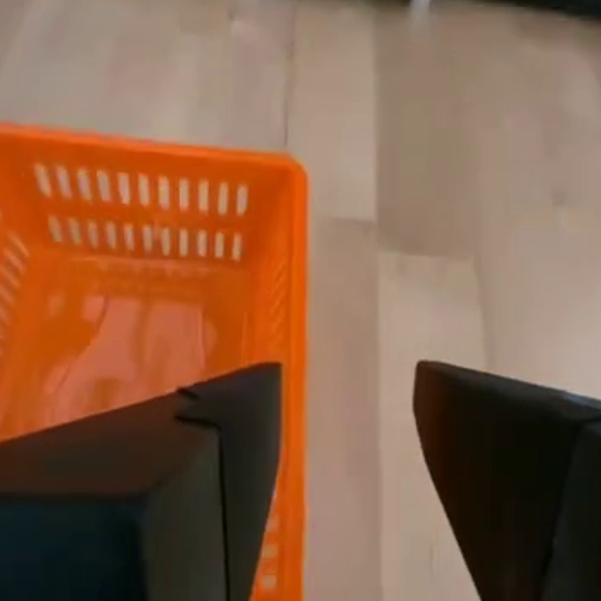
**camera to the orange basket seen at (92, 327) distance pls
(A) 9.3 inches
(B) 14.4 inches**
A

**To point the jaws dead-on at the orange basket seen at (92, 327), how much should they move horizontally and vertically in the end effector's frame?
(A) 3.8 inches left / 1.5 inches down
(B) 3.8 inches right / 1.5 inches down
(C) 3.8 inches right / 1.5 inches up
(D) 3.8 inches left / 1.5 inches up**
A

